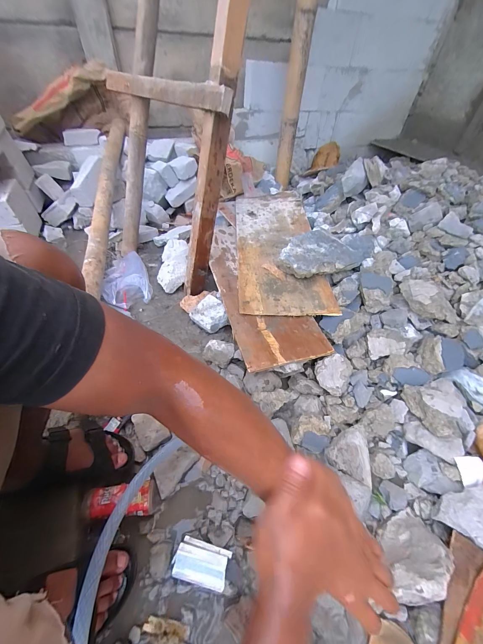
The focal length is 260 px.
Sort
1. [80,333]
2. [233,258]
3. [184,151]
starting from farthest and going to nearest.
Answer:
1. [184,151]
2. [233,258]
3. [80,333]

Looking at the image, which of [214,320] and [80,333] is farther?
[214,320]

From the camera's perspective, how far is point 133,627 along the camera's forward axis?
0.406 metres

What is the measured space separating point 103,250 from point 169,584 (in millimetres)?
957

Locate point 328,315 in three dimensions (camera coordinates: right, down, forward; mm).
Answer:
(254, -20, 753)

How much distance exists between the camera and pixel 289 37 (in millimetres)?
1818

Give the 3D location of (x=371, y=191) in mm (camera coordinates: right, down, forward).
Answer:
(577, -580, 1147)

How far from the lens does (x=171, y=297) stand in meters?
0.955

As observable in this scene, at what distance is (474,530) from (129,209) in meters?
1.328

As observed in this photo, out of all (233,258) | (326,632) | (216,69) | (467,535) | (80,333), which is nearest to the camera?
(80,333)

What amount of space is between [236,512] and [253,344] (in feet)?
1.166

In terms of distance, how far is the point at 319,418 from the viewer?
0.614 meters

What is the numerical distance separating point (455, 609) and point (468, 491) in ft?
0.613

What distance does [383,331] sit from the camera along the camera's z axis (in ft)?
2.491

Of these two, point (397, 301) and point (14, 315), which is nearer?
point (14, 315)

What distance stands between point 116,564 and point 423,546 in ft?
1.667

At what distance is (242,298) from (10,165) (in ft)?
3.968

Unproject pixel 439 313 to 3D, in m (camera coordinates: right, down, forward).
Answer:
(0.561, -0.024, 0.731)

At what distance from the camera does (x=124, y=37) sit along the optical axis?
4.714ft

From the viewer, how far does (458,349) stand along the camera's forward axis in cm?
70.7

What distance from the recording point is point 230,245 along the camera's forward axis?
997 millimetres

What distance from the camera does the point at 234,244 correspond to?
0.995 metres

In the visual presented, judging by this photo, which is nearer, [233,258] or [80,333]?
[80,333]
